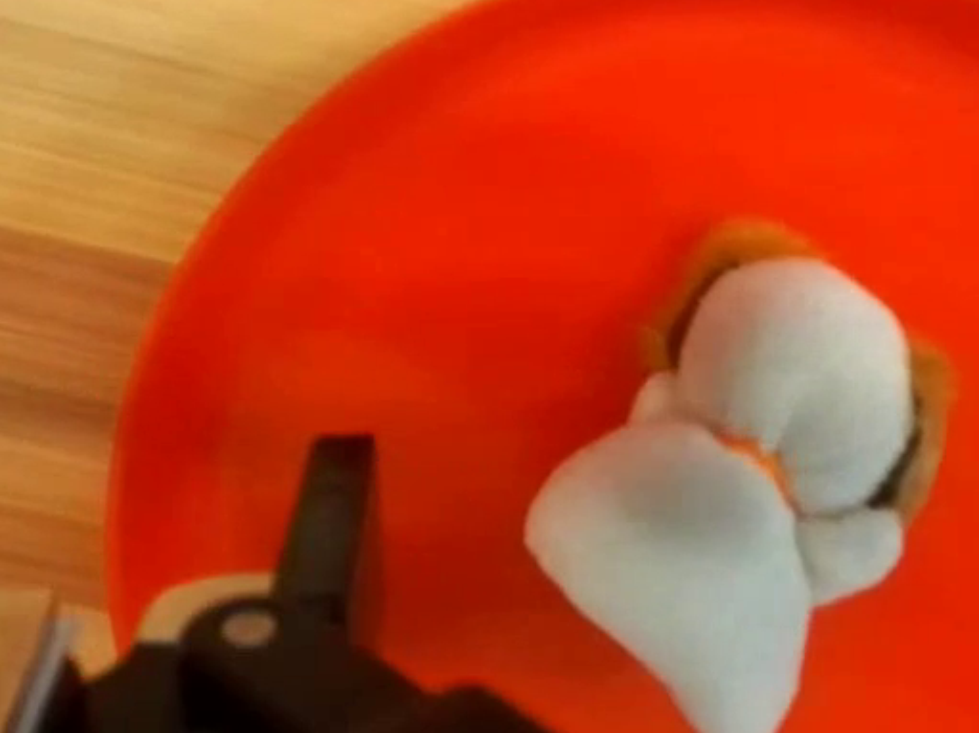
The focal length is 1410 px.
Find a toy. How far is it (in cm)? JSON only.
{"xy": [671, 565], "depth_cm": 18.9}
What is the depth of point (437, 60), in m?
0.202
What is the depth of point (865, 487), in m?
0.192
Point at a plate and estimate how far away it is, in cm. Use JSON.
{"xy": [414, 226], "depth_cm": 21.6}
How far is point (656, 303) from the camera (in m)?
0.222
